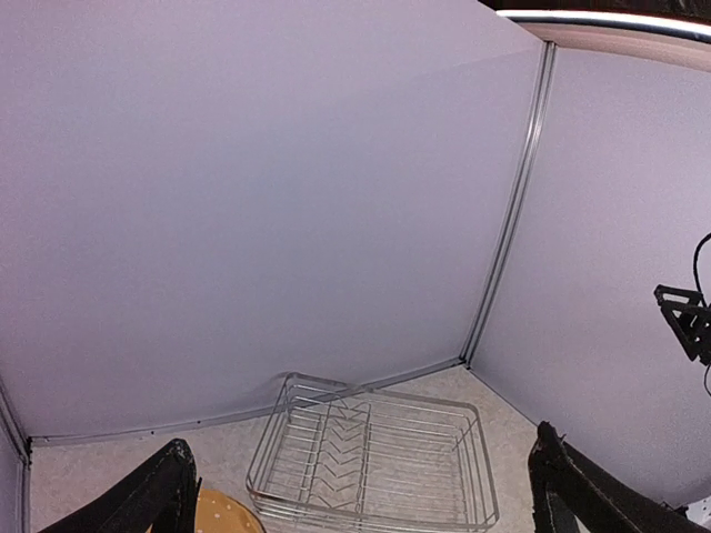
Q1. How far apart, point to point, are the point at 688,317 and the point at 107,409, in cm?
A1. 94.7 cm

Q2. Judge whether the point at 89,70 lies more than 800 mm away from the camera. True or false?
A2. False

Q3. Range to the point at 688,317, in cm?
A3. 35.3 cm

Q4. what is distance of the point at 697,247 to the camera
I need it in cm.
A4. 53.2 cm

